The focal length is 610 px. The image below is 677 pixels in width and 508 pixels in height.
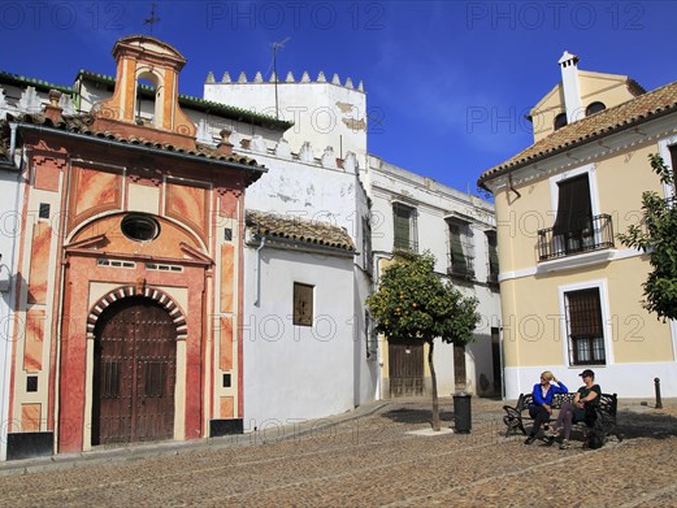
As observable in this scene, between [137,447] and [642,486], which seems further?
[137,447]

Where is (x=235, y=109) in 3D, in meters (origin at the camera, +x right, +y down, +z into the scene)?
(-3.44, -4.83, 20.57)

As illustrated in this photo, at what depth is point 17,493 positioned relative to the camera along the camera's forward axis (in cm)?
757

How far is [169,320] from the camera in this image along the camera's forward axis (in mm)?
11836

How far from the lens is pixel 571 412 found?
9033 mm

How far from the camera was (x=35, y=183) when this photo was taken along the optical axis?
424 inches

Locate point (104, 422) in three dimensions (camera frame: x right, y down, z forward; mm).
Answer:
(-4163, 3006, 10907)

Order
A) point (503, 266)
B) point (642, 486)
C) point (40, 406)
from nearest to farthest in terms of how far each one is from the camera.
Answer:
point (642, 486), point (40, 406), point (503, 266)

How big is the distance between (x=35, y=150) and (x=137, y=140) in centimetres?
173

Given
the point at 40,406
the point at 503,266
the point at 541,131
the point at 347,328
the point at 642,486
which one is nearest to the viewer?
the point at 642,486

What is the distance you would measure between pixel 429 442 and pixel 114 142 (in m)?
7.67

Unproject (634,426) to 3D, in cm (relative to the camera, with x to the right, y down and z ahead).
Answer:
(500, 291, 1040)

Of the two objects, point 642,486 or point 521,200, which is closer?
point 642,486

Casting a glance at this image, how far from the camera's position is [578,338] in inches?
613

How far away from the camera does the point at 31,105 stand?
14797 mm

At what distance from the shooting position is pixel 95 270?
36.5ft

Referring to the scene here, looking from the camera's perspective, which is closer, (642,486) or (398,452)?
(642,486)

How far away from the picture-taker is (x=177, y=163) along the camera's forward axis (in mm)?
12125

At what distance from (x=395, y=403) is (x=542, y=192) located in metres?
7.03

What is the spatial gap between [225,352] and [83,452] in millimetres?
3067

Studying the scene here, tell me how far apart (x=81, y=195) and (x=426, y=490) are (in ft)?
26.7

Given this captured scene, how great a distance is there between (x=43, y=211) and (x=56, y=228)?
1.19ft

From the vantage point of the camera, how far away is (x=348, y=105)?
2350cm
